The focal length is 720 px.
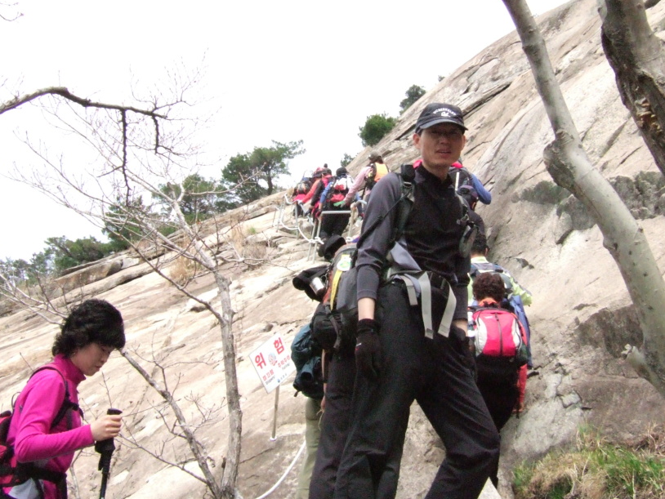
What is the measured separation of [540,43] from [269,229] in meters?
15.3

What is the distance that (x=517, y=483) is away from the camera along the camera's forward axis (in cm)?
505

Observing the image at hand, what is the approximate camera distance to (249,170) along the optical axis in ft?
86.9

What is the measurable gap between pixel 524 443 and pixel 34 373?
355cm

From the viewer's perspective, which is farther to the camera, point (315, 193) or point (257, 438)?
point (315, 193)

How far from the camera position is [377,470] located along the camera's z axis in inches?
127

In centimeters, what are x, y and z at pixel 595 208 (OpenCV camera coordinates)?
(120, -19, 324)

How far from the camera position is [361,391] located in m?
3.28

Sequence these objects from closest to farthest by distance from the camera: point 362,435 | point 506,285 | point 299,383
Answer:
point 362,435
point 299,383
point 506,285

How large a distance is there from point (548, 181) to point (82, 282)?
50.4 feet

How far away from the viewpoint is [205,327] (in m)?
11.7

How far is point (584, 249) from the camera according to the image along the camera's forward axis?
6816 mm

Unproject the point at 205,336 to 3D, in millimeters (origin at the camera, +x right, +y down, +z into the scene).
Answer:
(-1962, 1349, 11245)

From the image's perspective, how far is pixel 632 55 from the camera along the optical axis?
2.96 metres

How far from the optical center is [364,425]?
3221mm

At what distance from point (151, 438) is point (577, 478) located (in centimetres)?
551

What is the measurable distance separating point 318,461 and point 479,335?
182 centimetres

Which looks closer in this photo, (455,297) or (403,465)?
(455,297)

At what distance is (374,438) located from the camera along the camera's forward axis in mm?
3190

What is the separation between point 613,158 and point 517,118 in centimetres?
343

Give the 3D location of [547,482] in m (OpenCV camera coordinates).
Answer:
(1.42, 1.53, 4.73)

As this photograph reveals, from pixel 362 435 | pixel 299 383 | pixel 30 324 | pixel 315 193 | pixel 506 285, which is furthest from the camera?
pixel 30 324

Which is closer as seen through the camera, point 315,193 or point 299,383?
point 299,383
